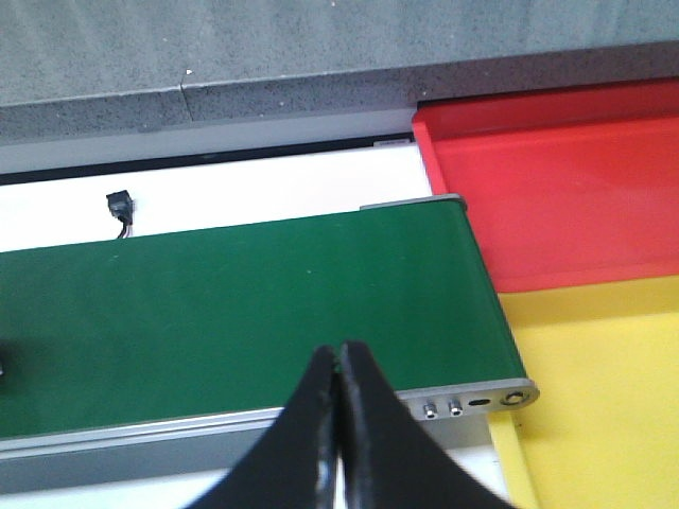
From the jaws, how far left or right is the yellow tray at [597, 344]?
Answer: I'd say 17.8 centimetres right.
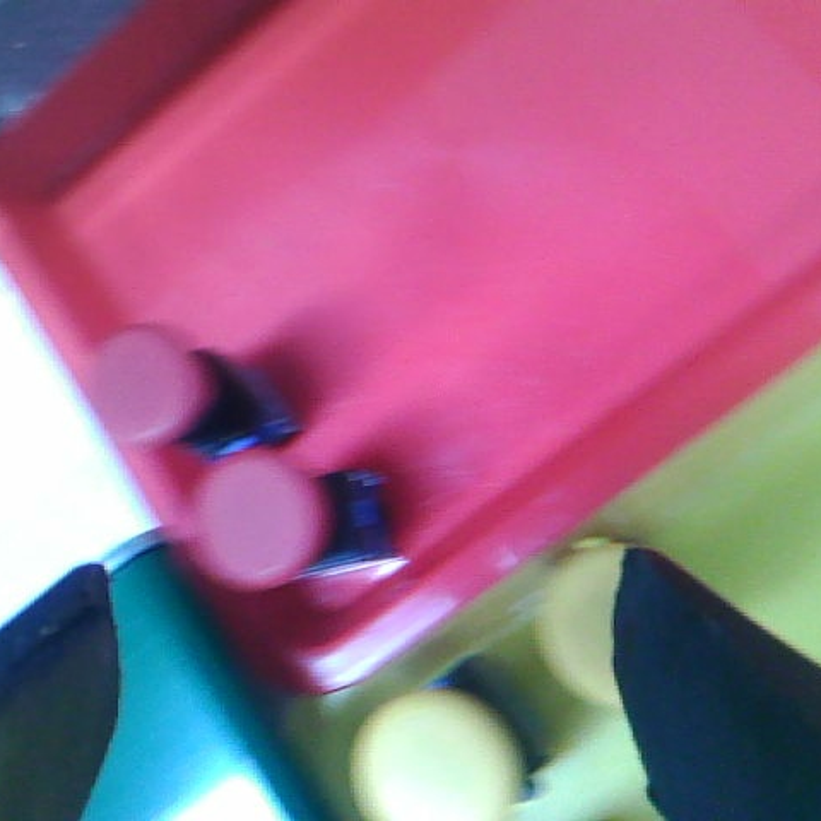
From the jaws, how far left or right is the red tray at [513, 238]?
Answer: I'd say 5.0 centimetres right.
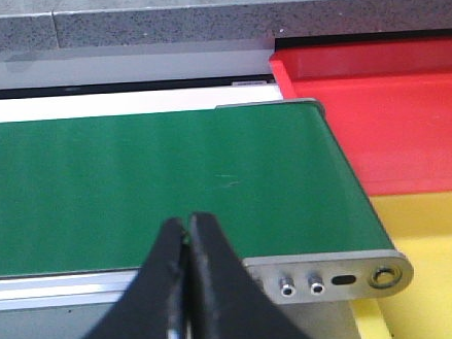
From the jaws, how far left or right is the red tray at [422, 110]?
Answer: I'd say 21.8 centimetres right.
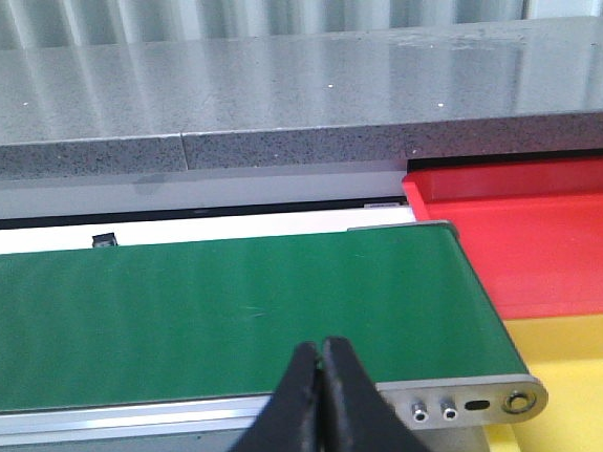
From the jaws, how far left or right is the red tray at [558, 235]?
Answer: I'd say 21.5 centimetres right.
